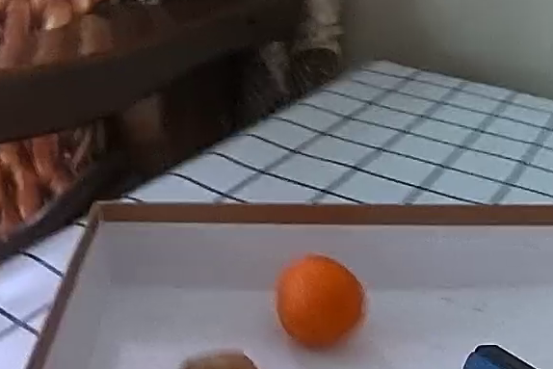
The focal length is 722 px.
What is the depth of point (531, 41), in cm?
62.5
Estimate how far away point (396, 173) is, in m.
0.467
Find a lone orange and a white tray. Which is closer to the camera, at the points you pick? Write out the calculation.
Lone orange: at (319, 298), depth ~ 28.6 cm
White tray: at (421, 224), depth ~ 32.6 cm
Depths: 28.6 < 32.6
Closer to the camera: lone orange
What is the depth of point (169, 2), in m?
0.602
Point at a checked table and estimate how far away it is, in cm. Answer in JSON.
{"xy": [517, 128], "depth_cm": 53.5}
